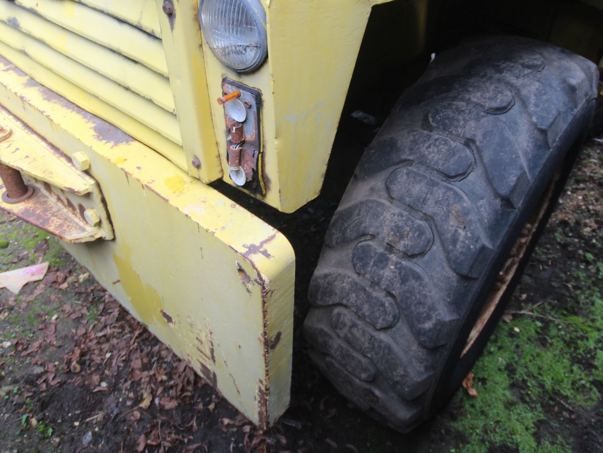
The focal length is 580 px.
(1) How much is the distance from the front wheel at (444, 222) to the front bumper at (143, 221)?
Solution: About 0.78 metres apart.
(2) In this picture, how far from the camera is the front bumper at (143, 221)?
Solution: Around 1.54 metres.
